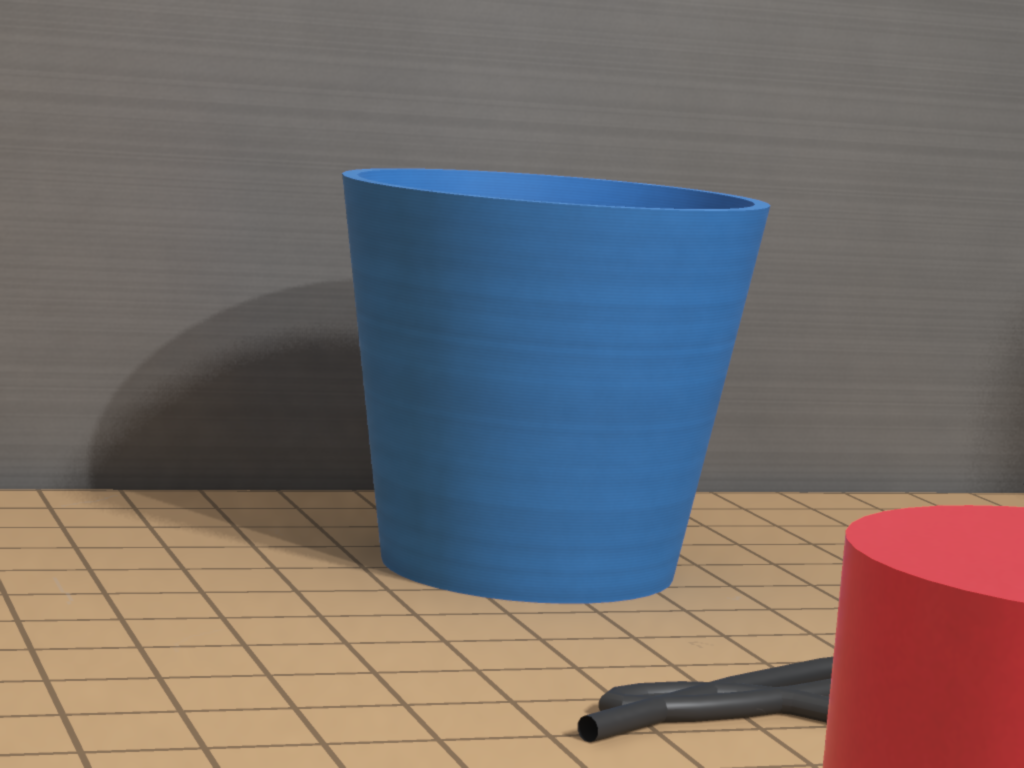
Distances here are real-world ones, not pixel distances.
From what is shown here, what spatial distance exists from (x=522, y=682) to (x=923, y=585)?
0.588ft

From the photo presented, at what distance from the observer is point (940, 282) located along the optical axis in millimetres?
592

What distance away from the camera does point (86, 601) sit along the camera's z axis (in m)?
0.419

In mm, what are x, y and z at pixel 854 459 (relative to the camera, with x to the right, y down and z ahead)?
(89, 20, 593)

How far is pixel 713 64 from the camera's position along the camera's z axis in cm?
56.1

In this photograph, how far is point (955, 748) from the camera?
21.4 cm

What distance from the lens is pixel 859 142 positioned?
57.8cm

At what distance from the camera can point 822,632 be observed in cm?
43.7

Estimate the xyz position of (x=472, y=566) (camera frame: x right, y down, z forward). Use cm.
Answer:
(-0.8, 3.5, 44.3)

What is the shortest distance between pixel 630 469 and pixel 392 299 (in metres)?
0.056

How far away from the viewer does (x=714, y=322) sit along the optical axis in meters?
0.442

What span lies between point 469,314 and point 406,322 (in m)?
0.015

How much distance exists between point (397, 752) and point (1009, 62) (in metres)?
0.315

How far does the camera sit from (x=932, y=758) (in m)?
0.215

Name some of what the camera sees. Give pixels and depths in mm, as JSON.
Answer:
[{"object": "cup", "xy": [542, 372], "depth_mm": 429}]

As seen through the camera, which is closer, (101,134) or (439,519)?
(439,519)

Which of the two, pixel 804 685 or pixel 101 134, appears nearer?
pixel 804 685

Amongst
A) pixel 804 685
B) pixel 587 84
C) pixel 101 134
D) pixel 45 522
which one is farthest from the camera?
pixel 587 84
